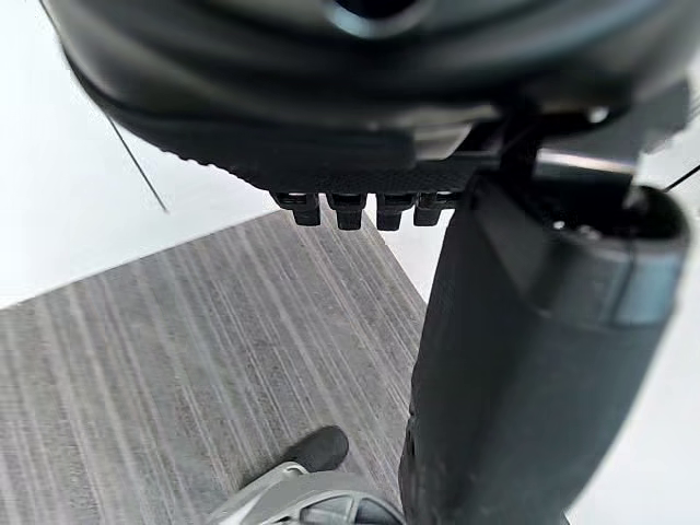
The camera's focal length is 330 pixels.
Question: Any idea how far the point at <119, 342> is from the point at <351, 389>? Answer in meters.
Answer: 0.422

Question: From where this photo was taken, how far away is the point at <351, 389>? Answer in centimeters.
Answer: 61.4

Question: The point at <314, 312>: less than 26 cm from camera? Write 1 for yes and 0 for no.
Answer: 0

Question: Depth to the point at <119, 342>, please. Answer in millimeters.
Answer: 576

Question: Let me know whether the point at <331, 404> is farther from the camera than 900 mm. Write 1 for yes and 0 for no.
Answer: 0

